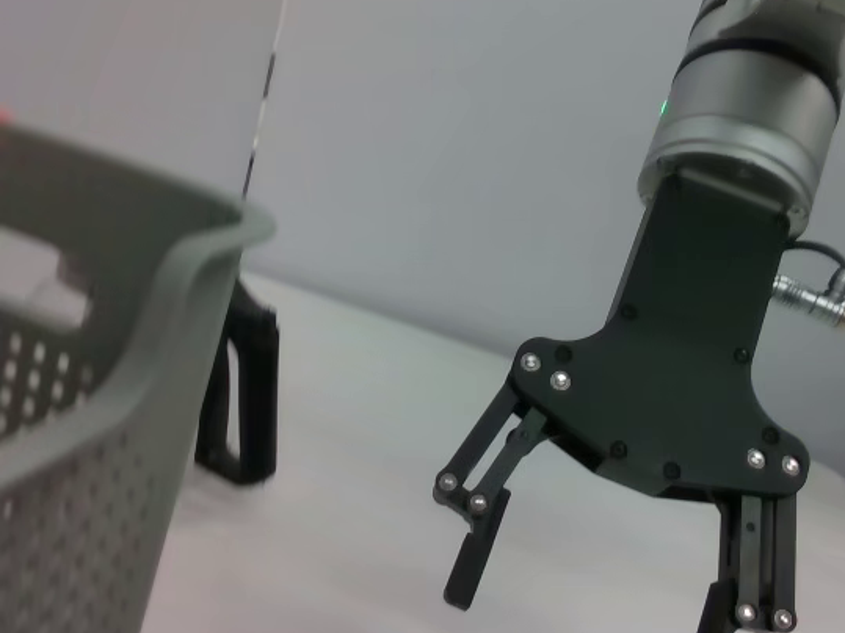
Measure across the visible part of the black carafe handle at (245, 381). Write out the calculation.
True span ≈ 9.3 cm
Endpoints: (232, 482), (257, 302)
Apparent span = √((257 − 232)² + (482 − 302)²) = 182 px
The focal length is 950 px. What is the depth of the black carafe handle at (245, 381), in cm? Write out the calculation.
Depth = focal length × true span ÷ apparent span = 950 × 9.3 ÷ 182 = 48.5 cm
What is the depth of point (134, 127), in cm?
72.6
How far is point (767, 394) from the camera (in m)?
0.85
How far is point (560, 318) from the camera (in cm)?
86.5
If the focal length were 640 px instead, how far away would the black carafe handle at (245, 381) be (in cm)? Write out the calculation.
Depth = focal length × true span ÷ apparent span = 640 × 9.3 ÷ 182 = 32.7 cm
